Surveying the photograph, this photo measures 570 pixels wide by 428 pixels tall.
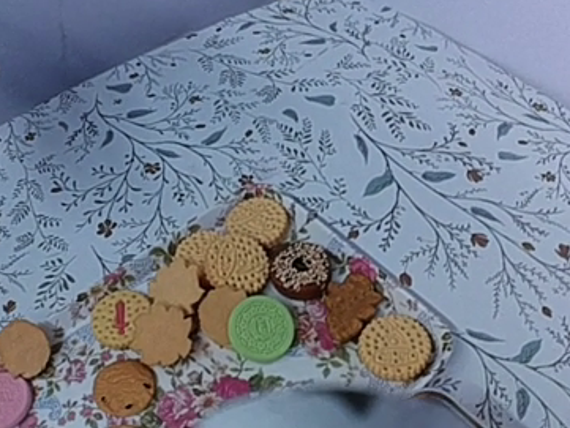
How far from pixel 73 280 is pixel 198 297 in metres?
0.116

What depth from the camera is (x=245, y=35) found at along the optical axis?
0.636 metres

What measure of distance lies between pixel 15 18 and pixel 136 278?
383 mm

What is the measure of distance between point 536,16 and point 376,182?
27.3 cm

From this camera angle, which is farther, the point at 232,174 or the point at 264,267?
the point at 232,174

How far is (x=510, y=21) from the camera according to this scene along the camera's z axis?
540mm

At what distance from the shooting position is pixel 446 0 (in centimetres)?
59.8

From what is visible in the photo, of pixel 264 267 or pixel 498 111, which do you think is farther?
pixel 498 111

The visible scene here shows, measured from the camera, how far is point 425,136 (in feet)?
1.623

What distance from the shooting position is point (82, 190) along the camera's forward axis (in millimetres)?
469

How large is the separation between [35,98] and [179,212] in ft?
1.090

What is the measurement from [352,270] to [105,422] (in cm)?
20.3

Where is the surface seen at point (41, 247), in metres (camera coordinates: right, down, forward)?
(-0.207, 0.026, 0.425)

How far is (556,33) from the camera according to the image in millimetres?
500

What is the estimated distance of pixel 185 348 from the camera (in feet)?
1.113

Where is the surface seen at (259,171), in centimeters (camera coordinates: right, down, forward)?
(-2.2, -3.7, 47.2)

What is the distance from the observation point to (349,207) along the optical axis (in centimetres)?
43.9

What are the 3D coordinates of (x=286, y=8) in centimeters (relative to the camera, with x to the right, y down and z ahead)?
(0.1, -27.2, 67.9)

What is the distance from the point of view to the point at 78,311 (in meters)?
0.371

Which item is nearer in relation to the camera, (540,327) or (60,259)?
(540,327)

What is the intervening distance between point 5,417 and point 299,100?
0.395 metres

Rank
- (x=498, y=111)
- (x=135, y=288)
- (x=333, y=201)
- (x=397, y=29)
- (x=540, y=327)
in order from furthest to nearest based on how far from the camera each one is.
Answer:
1. (x=397, y=29)
2. (x=498, y=111)
3. (x=333, y=201)
4. (x=135, y=288)
5. (x=540, y=327)

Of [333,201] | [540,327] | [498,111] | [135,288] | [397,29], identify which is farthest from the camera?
[397,29]
